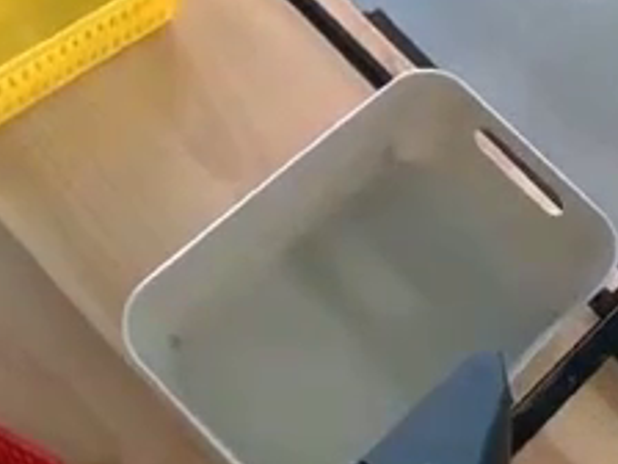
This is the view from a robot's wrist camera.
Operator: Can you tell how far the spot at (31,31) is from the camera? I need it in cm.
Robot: 55.6 centimetres
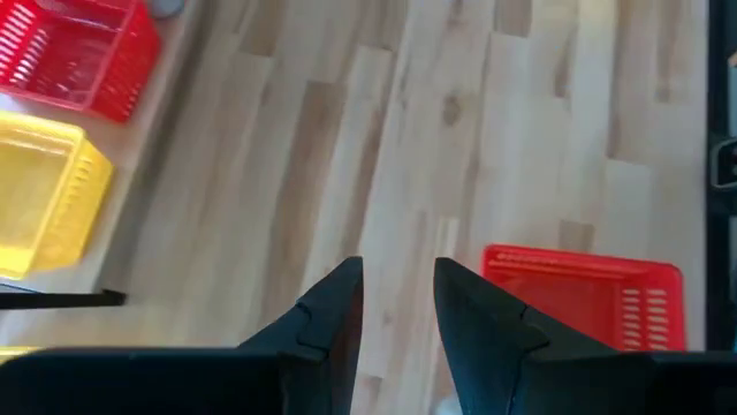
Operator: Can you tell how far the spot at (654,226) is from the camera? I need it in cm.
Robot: 35.0 centimetres
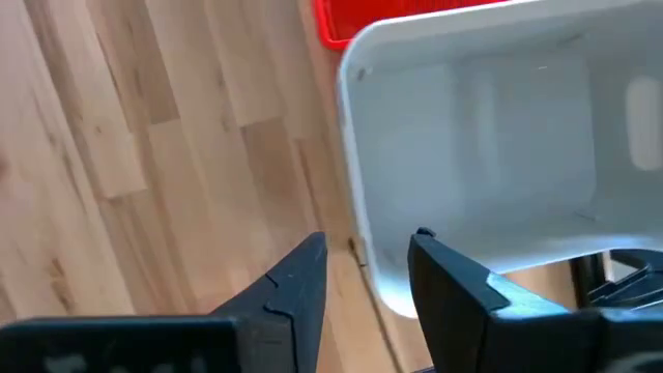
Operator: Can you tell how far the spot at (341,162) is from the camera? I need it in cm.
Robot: 30.3 centimetres
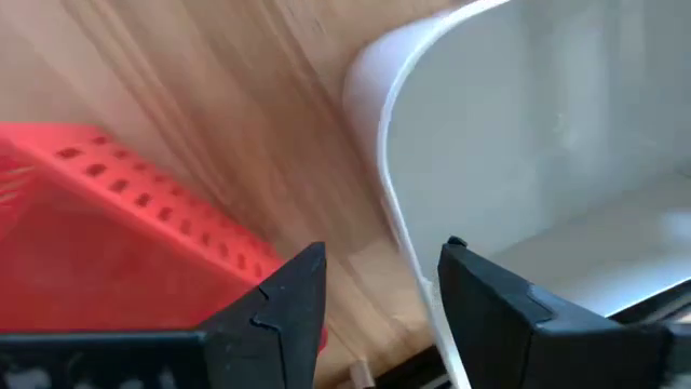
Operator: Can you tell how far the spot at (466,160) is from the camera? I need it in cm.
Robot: 17.3 centimetres
